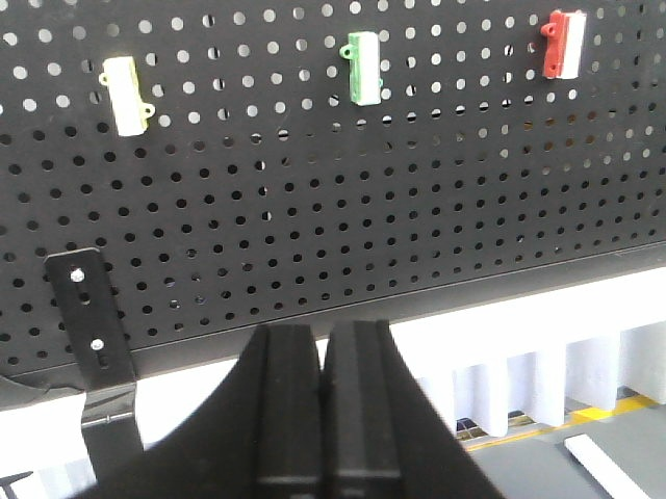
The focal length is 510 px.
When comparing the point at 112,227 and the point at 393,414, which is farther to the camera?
the point at 112,227

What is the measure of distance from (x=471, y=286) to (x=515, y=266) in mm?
35

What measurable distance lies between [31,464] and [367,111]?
0.942 feet

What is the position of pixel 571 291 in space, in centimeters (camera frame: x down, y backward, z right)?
(4.8, -39.0, 18.8)

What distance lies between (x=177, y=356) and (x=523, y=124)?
269 millimetres

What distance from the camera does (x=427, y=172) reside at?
32.8cm

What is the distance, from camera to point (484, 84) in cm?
31.7

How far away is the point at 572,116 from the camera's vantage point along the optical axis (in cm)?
34.2

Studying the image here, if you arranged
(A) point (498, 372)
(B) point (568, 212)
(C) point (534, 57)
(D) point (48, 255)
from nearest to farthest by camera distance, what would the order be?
1. (D) point (48, 255)
2. (C) point (534, 57)
3. (B) point (568, 212)
4. (A) point (498, 372)

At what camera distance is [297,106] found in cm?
29.6

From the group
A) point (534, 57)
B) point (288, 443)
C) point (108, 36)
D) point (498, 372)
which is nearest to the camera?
point (288, 443)

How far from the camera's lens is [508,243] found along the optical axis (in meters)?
0.362

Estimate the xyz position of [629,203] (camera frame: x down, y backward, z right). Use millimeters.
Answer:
(-18, -376, 223)

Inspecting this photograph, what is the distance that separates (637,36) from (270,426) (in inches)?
14.41

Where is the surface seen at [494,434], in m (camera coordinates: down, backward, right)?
(0.535, -1.343, 0.448)

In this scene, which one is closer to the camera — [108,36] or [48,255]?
[108,36]

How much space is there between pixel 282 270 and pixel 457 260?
123 mm

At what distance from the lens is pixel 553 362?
1.315 meters

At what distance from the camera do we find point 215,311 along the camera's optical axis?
1.075 ft

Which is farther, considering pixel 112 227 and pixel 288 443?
pixel 112 227

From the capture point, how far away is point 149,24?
265 millimetres

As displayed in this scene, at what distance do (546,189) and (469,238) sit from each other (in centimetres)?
6.3

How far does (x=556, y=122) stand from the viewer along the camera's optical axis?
33.8 cm
